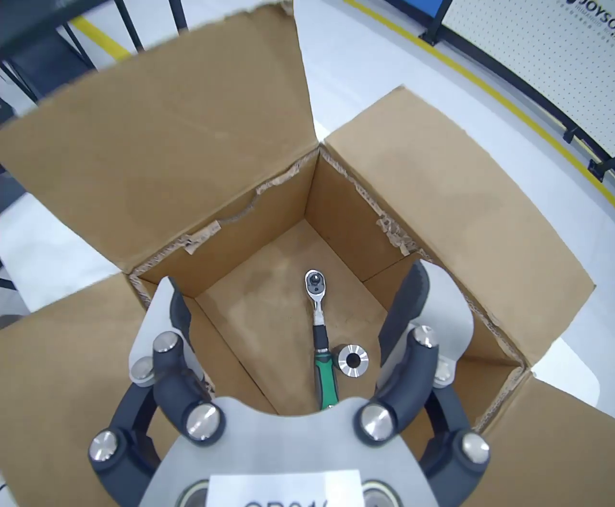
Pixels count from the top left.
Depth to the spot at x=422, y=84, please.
144.5 centimetres

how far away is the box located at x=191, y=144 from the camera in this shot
18.5 centimetres

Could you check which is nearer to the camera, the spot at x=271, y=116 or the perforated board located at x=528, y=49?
the spot at x=271, y=116

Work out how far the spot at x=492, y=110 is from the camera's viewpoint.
144.4 centimetres

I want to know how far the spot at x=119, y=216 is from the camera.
18.0 centimetres

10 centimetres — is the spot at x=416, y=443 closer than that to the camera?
no

